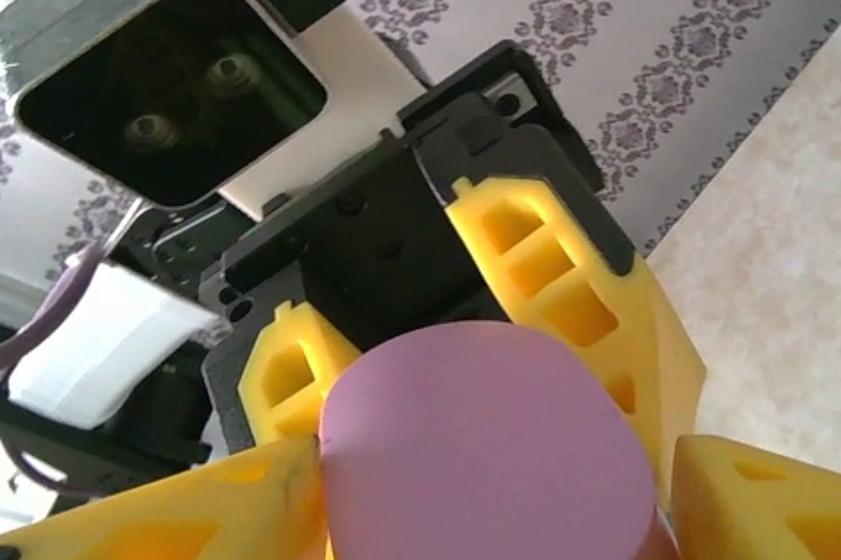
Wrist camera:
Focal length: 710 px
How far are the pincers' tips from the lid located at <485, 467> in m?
0.010 m
